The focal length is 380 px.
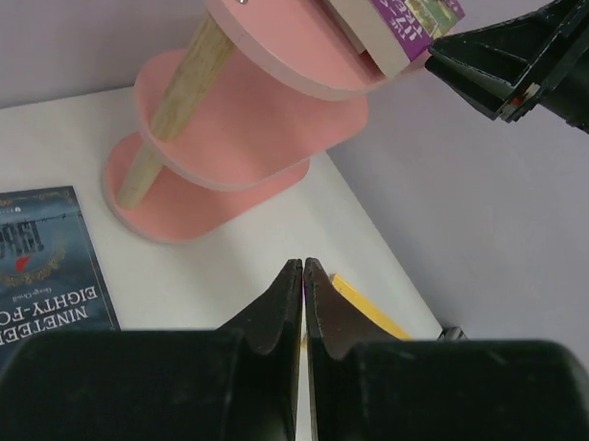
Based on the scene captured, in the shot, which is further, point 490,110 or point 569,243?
point 569,243

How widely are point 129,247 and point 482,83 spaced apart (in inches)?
17.90

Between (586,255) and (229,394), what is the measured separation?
77.9 centimetres

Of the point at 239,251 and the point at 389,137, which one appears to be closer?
the point at 239,251

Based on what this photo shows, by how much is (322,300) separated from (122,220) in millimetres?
466

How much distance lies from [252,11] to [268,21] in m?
0.012

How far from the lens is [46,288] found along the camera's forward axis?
1.378ft

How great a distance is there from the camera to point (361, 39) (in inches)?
11.71

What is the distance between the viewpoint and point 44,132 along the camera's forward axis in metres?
0.500

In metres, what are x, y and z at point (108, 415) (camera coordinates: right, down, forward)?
(-0.015, 0.016, 0.030)

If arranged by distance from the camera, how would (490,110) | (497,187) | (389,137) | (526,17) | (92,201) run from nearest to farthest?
(526,17) < (490,110) < (92,201) < (497,187) < (389,137)

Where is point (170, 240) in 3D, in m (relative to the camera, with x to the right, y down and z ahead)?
(-0.170, 0.027, 0.515)

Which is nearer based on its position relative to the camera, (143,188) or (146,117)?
(146,117)

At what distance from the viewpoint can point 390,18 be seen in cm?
29.1

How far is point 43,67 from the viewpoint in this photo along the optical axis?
46.6cm

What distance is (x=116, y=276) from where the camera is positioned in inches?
19.01

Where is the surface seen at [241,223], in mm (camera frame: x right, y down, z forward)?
(-88, 6, 623)

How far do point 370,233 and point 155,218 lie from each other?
458 millimetres

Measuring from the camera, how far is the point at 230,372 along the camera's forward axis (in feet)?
0.107

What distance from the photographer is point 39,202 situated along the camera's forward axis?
0.449 m

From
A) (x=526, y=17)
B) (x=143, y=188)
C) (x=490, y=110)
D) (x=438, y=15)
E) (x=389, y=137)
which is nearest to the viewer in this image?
(x=526, y=17)

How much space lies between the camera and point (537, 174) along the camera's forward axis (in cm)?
61.8

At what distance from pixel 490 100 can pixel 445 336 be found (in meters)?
0.632
